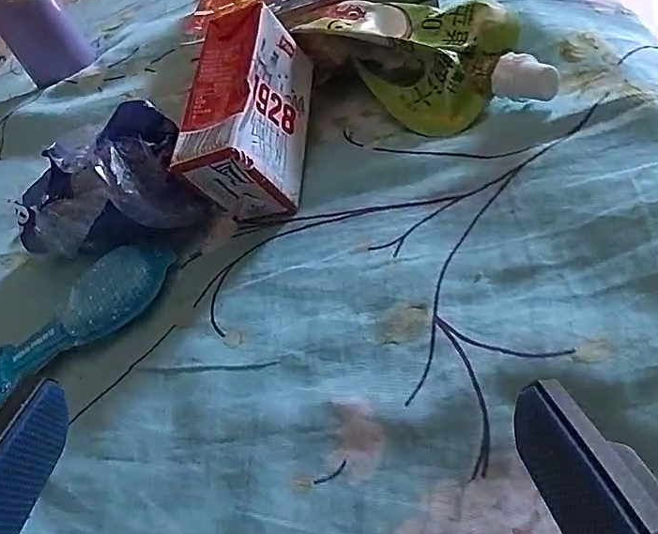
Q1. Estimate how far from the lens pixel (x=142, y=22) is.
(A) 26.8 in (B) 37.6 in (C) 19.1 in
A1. C

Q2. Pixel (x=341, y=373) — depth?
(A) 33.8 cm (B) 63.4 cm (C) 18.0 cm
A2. C

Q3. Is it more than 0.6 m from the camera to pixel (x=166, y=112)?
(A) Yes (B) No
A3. B

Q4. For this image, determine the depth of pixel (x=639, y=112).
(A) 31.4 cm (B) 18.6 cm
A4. B

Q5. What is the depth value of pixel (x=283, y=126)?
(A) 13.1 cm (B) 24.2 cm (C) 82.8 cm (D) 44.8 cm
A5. B

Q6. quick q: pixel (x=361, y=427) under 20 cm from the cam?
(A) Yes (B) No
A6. A

